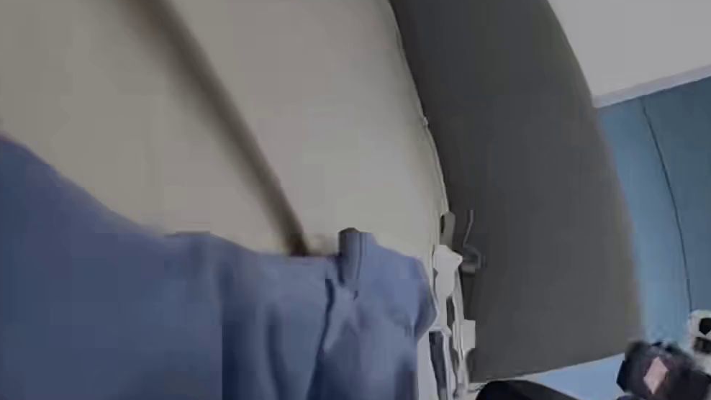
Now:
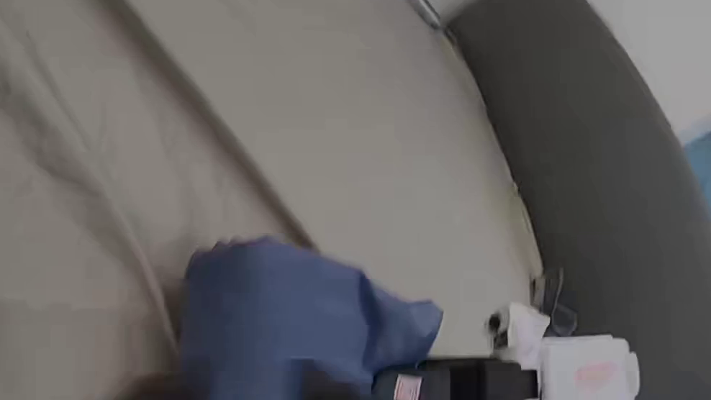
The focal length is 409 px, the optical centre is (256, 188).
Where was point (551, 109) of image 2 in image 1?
[469, 53]
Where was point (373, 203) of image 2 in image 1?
[320, 138]
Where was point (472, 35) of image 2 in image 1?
out of view
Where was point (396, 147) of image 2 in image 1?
[336, 75]
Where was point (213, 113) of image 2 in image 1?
[157, 13]
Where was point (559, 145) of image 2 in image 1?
[473, 89]
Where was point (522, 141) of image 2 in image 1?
[435, 79]
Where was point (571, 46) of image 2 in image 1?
out of view
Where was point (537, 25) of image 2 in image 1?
out of view
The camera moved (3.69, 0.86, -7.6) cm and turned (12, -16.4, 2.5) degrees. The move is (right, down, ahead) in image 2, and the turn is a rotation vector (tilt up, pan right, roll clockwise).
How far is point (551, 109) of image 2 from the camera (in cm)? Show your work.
In image 1: (469, 53)
Lens distortion: too large to triangulate
Depth by eye ~ 99.7 cm
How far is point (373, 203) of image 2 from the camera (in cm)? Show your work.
In image 1: (320, 138)
Lens distortion: small
With the camera's turn undone = (320, 138) rotated by (-12, 16.4, -2.5) degrees = (448, 218)
Disparity in x = 448 - 373 = 75 px
Pixels from centre = 448 - 256 = 192 px
Depth = (focal length * move right - pixels from centre * move ahead) / disparity = (409 * 3.69 - 192 * (-7.6)) / 75 = (1509.21 - (-1459.2)) / 75 = 2968.41 / 75 = 39.6 cm
